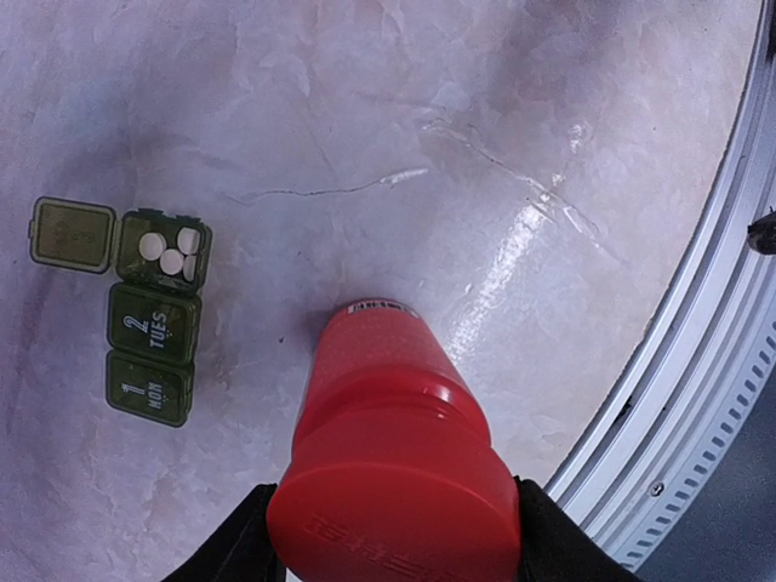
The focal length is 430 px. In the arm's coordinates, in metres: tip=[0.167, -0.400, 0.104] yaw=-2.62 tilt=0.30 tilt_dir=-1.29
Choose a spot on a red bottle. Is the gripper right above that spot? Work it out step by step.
Red bottle: pixel (397, 491)
Going straight down, the gripper lands at: (394, 503)
Offset right in the picture: about -0.001 m
Offset up in the picture: about 0.020 m
Picture right, in the arm's axes = (cos(yaw), sin(yaw)) = (cos(-2.62), sin(-2.62)) = (-0.867, -0.498)
Picture up, in the arm's axes = (-sin(yaw), cos(yaw)) = (0.498, -0.867)
Move = offset right * picture right + offset up * picture up = -0.001 * (-0.867, -0.498) + 0.020 * (0.498, -0.867) = (0.011, -0.017) m
New position = tip + move = (0.167, -0.400) + (0.011, -0.017) = (0.178, -0.417) m
Length of the move = sqrt(0.011^2 + (-0.017)^2) = 0.02025 m
Lined up (within 0.02 m)? 0.02025 >= 0.02, so no
